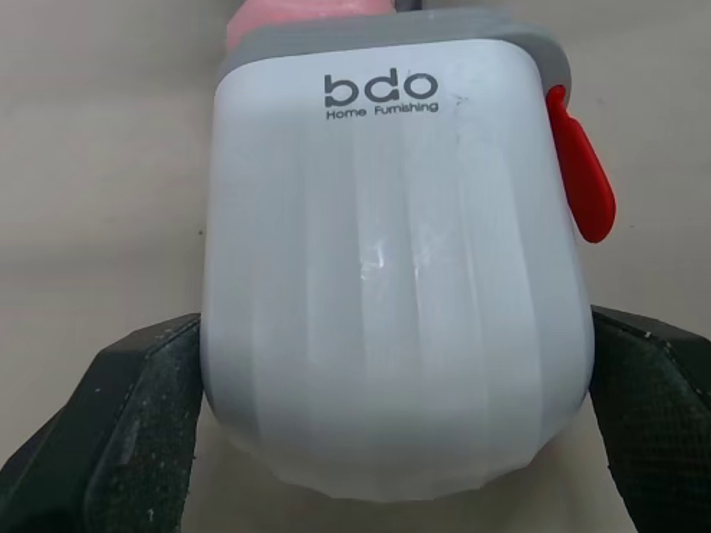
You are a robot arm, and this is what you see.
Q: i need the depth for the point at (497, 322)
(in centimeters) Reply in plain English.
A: Approximately 7.7 cm.
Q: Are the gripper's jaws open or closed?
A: Open, around a white object
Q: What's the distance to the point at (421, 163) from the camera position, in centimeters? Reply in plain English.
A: The depth is 8.9 cm.
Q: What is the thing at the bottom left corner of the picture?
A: A dark gripper finger
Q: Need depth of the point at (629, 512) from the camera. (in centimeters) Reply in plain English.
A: About 7.8 cm from the camera.
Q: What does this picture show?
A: A white, ribbed plastic container with a grey rim and a red tab sits between two dark gripper fingers above a pale surface, with something pink behind it.
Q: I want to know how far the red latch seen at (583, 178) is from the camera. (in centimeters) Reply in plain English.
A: The red latch seen at (583, 178) sits about 10.7 cm away.
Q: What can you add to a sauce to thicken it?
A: Cornstarch mixed with water
